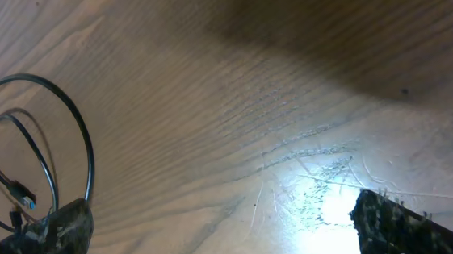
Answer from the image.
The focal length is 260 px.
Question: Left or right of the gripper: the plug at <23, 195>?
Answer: left

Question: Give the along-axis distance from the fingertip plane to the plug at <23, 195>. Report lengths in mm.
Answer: around 176 millimetres

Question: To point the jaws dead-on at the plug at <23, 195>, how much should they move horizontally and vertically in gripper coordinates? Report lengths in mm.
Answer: left 233 millimetres, down 134 millimetres

